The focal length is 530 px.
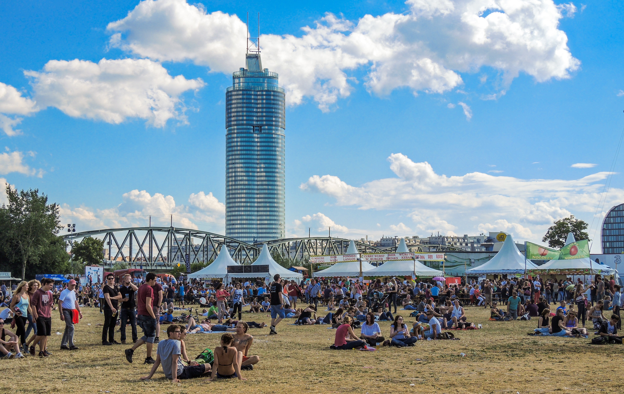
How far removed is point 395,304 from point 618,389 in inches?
648

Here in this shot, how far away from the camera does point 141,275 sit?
63.9 metres

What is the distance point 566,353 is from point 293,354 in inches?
226

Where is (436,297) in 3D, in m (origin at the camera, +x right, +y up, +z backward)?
(6.35, -5.13, -27.27)

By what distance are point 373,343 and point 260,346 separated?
2648 mm

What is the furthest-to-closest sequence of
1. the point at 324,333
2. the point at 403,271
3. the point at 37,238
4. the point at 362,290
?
the point at 37,238 → the point at 403,271 → the point at 362,290 → the point at 324,333

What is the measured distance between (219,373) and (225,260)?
125 feet

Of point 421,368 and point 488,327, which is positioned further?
point 488,327

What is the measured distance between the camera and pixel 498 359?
1052 centimetres

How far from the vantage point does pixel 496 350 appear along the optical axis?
1178 cm

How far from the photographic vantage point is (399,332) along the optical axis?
13039 millimetres

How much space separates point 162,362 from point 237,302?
455 inches

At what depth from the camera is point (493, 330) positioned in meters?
16.2

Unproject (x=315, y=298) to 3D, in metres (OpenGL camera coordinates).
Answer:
(0.18, -5.29, -27.83)

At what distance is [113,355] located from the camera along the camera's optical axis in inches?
428

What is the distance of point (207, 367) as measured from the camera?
876cm

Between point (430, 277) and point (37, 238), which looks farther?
point (37, 238)

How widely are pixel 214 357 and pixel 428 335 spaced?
7.40 metres

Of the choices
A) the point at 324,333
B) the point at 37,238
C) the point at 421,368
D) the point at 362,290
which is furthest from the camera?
the point at 37,238

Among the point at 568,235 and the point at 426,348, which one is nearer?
the point at 426,348

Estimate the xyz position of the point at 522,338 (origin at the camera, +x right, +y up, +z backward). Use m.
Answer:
(5.61, -3.77, -14.27)

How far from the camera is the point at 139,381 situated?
8.24 metres

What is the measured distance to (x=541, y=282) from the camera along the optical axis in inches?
1368
